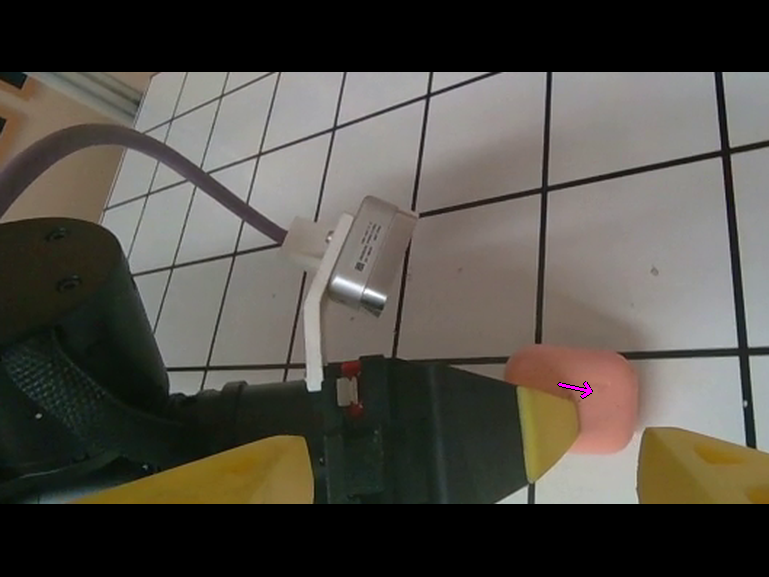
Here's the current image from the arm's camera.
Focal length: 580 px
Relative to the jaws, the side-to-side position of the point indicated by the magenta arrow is 5.4cm right.
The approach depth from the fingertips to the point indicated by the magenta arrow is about 12.6cm.
